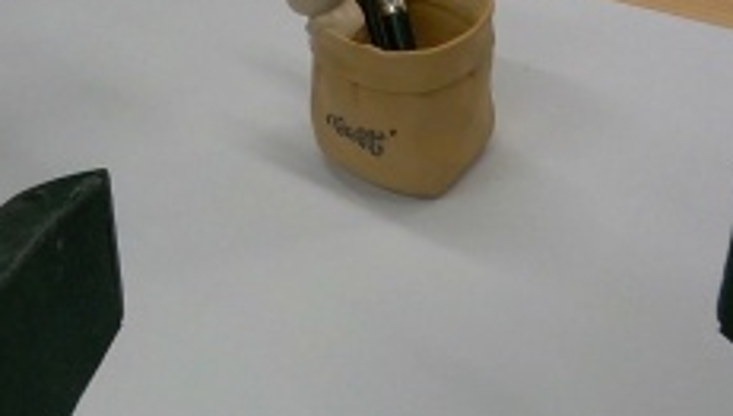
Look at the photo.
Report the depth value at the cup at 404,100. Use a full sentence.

The distance between the camera and the cup at 404,100 comes out to 270 mm.

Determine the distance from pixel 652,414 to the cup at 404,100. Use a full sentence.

As the crow flies, pixel 652,414 to the cup at 404,100 is 140 mm.

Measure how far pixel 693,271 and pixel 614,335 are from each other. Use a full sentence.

A string stretched from pixel 693,271 to pixel 614,335 would measure 45 mm.

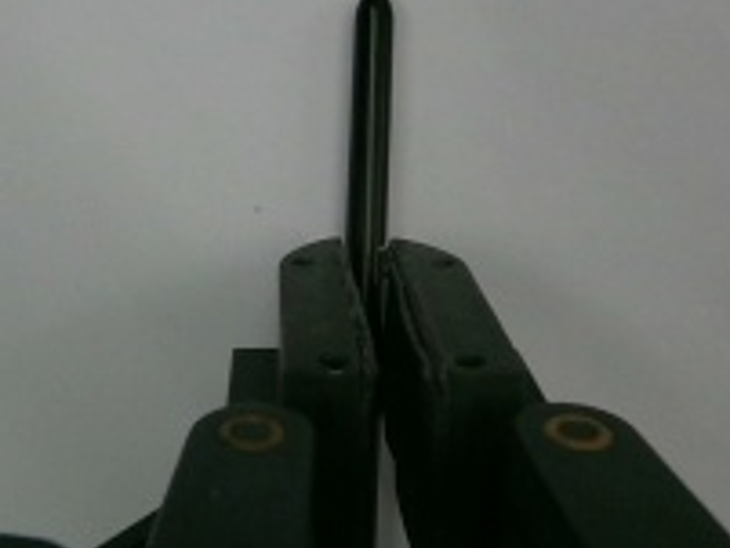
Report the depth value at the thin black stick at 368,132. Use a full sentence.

The distance between the camera and the thin black stick at 368,132 comes out to 116 mm.

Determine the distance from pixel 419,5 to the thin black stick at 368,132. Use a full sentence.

As the crow flies, pixel 419,5 to the thin black stick at 368,132 is 22 mm.

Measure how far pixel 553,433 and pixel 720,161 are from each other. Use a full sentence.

A string stretched from pixel 553,433 to pixel 720,161 would measure 71 mm.

